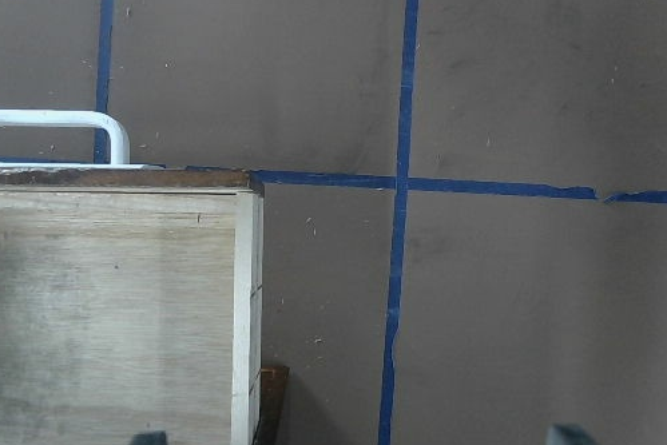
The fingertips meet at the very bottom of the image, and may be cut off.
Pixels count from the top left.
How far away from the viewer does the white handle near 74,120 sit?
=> Roughly 36.2 cm
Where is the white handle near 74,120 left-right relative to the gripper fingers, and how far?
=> 15.0 cm to the left
